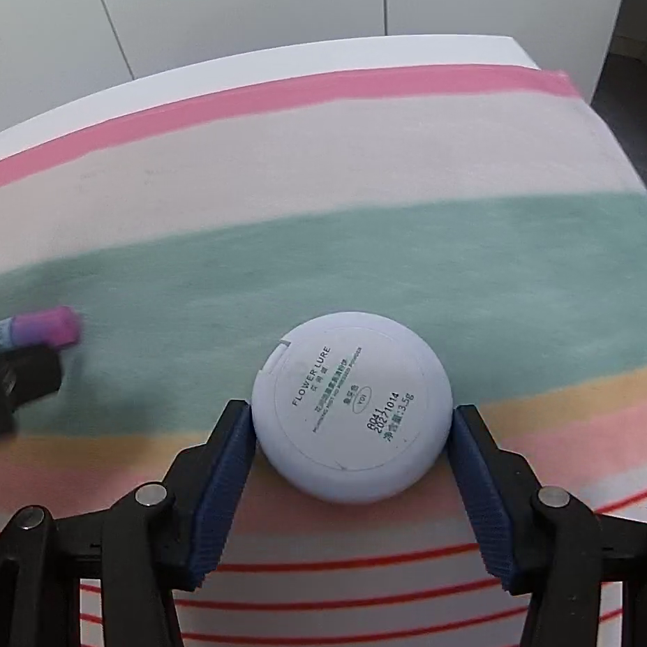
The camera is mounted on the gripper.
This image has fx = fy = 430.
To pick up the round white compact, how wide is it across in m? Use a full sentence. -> The true width of the round white compact is 0.052 m.
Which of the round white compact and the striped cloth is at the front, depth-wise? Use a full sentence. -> From the camera's viewpoint, the closer of the round white compact and the striped cloth is the round white compact.
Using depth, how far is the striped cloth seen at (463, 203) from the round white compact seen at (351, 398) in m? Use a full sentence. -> The round white compact seen at (351, 398) lies at a distance from the striped cloth seen at (463, 203) of about 0.099 m.
